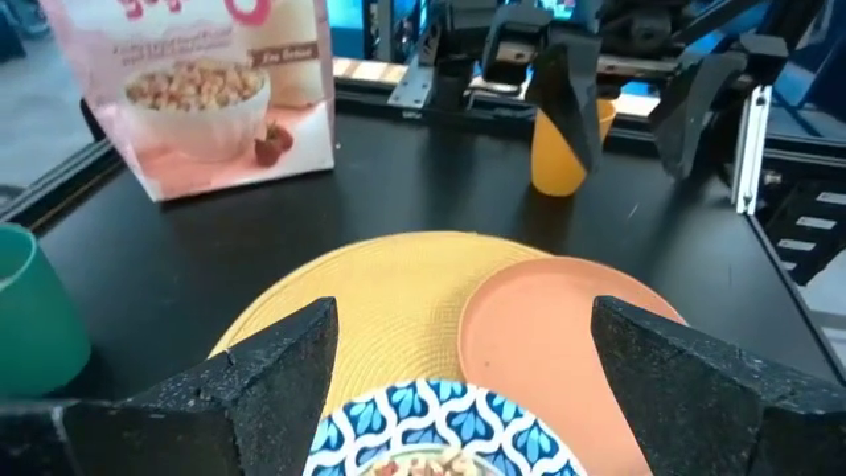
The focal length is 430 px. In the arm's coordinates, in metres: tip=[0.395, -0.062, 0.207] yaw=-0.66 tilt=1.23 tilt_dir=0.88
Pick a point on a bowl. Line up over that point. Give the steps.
Bowl: pixel (209, 134)
Going straight down, the gripper lands: below the picture
Gap right in the picture ≈ -0.223 m
Gap up in the picture ≈ 0.332 m
Picture right, in the arm's axes = (cos(yaw), sin(yaw)) = (cos(-0.66), sin(-0.66)) = (0.790, -0.613)
Picture up, in the arm's axes = (-sin(yaw), cos(yaw)) = (0.613, 0.790)
Move = gap right × picture right + gap up × picture up = -0.223 × (0.790, -0.613) + 0.332 × (0.613, 0.790) = (0.027, 0.399) m
Goal = tip + move = (0.395, -0.062) + (0.027, 0.399) = (0.422, 0.337) m
Distance to move = √(0.027² + 0.399²) = 0.400 m
Lined up before moving (within 0.02 m)? 0.400 ≥ 0.02, so no
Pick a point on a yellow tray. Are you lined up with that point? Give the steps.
Yellow tray: pixel (401, 278)
Going straight down, the gripper lands: below the picture
Gap right in the picture ≈ -0.019 m
Gap up in the picture ≈ 0.208 m
Picture right, in the arm's axes = (cos(yaw), sin(yaw)) = (cos(-0.66), sin(-0.66)) = (0.790, -0.613)
Picture up, in the arm's axes = (-sin(yaw), cos(yaw)) = (0.613, 0.790)
Move = gap right × picture right + gap up × picture up = -0.019 × (0.790, -0.613) + 0.208 × (0.613, 0.790) = (0.112, 0.176) m
Goal = tip + move = (0.395, -0.062) + (0.112, 0.176) = (0.507, 0.114) m
Distance to move = √(0.112² + 0.176²) = 0.209 m
Lined up (within 0.02 m)? 0.209 ≥ 0.02, so no
